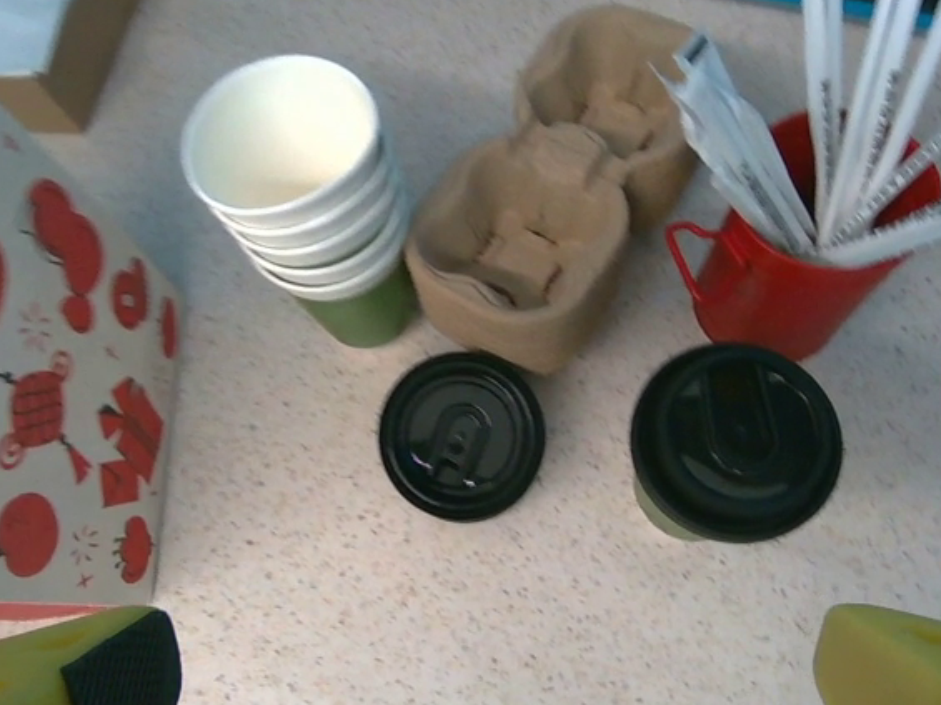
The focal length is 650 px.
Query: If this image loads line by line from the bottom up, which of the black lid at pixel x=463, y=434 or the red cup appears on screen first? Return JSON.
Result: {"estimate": "the black lid"}
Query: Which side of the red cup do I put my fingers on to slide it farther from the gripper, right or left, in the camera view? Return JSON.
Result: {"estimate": "left"}
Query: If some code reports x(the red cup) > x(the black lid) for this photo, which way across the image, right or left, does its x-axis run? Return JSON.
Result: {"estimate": "right"}
